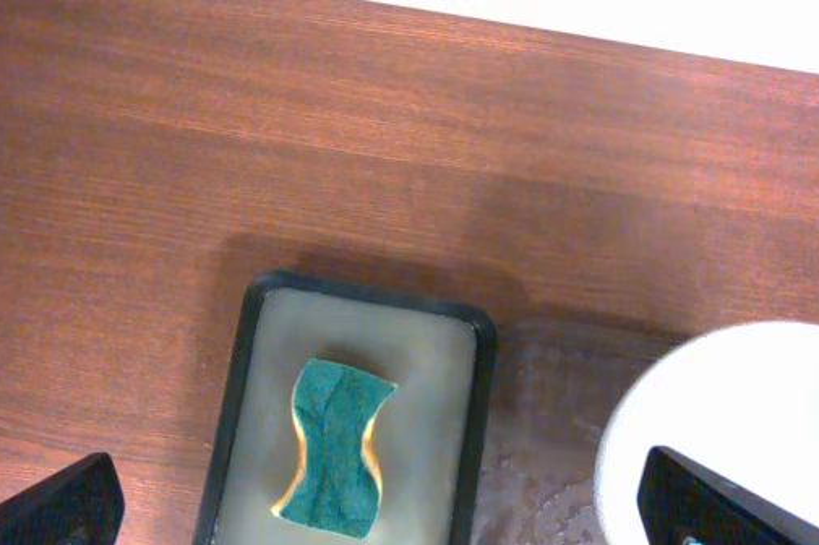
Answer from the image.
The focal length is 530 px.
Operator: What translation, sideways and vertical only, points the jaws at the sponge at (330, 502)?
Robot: Left 38 mm / down 222 mm
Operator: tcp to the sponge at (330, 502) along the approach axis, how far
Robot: 196 mm
